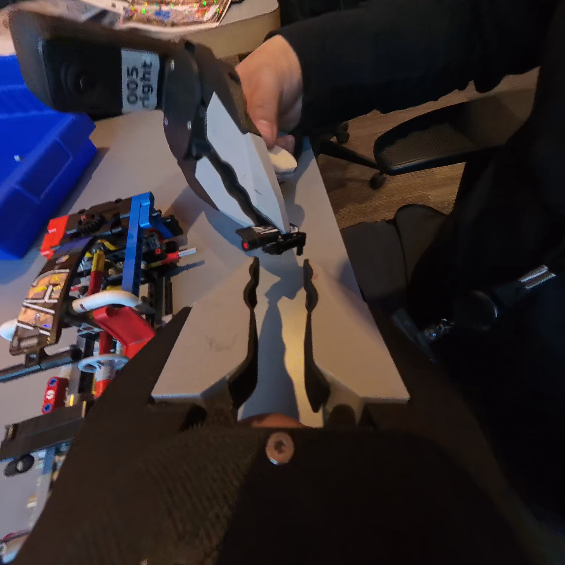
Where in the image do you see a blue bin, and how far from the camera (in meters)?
(36, 153), 0.252 meters

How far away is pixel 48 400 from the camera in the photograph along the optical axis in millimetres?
158

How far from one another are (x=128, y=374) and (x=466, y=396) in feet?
0.796

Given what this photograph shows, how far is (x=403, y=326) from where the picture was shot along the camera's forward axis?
0.238 m

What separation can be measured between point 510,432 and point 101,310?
0.946 feet

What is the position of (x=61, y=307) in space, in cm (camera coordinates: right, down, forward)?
(-12.1, 1.3, 13.0)

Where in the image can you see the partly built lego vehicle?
(107, 275)

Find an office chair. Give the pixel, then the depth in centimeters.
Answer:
(428, 146), 29.2 centimeters

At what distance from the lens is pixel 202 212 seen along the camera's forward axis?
0.249 metres

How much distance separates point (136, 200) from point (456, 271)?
278 mm

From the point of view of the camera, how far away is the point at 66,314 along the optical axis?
13.5 centimetres

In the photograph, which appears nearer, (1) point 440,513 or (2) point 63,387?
(1) point 440,513

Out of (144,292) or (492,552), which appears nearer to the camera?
(492,552)

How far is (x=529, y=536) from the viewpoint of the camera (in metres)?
0.179

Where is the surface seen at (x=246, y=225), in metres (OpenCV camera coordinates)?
(-0.026, -0.041, 0.170)

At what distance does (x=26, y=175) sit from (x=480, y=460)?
1.263ft

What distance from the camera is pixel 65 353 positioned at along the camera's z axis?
0.390 ft

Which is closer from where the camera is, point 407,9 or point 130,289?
point 130,289

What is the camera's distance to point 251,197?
152 millimetres

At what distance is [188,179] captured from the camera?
20.8cm
